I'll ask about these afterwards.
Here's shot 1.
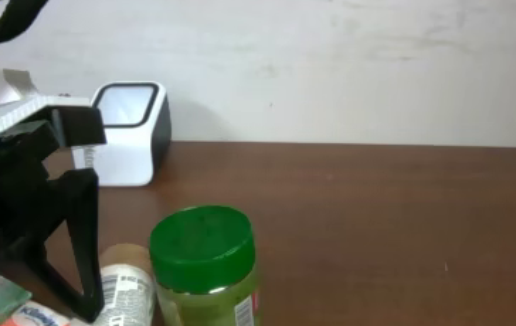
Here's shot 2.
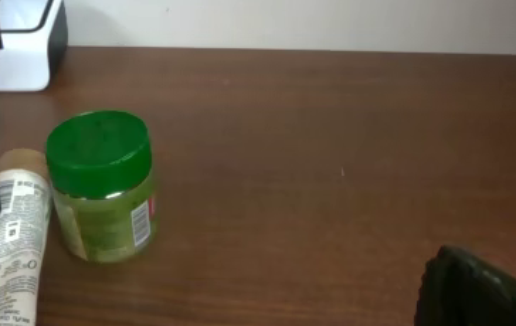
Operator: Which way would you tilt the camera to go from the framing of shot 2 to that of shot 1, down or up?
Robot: up
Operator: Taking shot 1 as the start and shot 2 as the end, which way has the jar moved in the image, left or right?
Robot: left
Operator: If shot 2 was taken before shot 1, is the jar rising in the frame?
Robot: no
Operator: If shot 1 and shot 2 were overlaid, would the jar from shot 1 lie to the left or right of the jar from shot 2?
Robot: right
